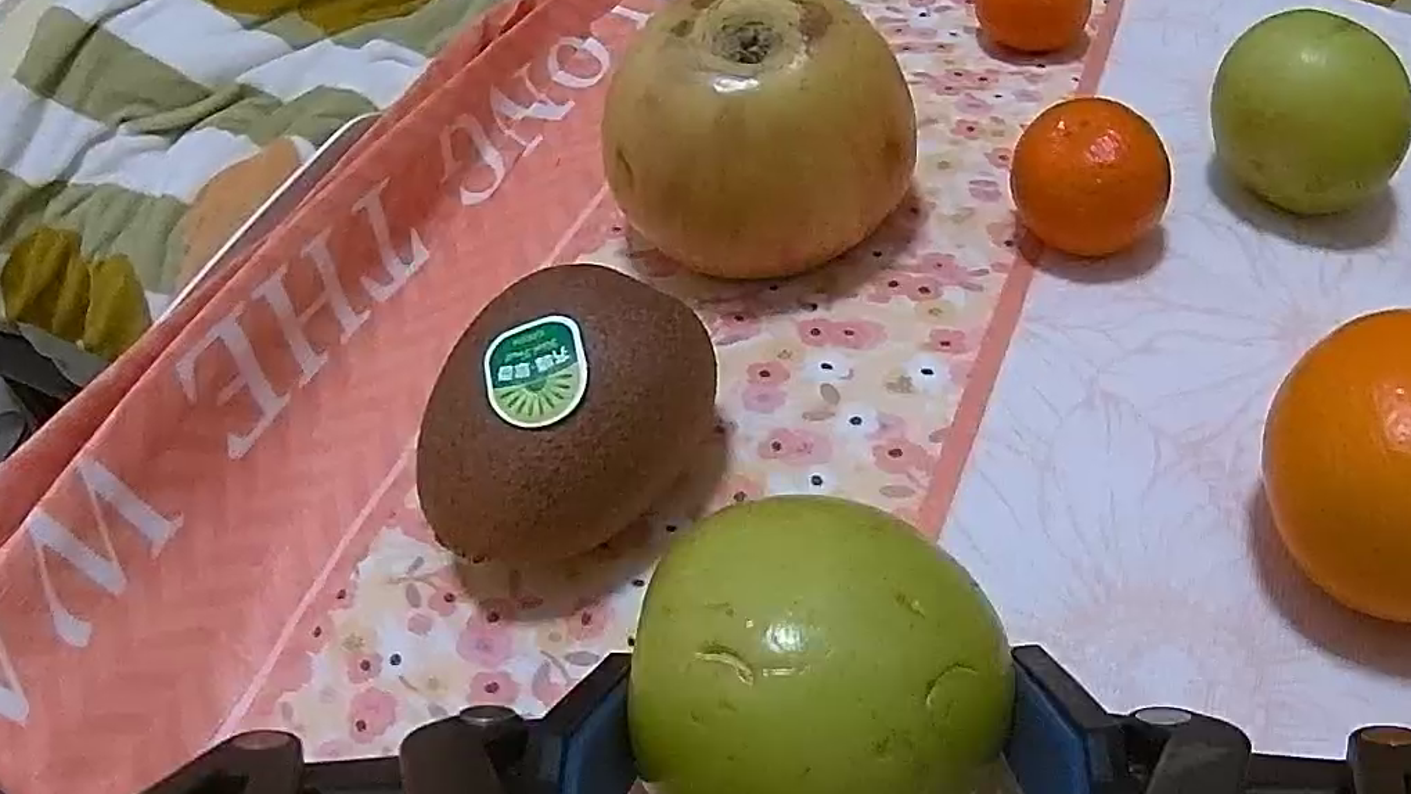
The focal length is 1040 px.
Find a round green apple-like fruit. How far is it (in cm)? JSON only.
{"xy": [821, 665], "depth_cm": 12.2}
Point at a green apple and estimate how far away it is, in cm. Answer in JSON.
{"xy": [1313, 110], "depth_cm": 21.3}
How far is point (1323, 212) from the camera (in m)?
0.232
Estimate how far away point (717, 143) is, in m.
0.205
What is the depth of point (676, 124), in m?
0.206
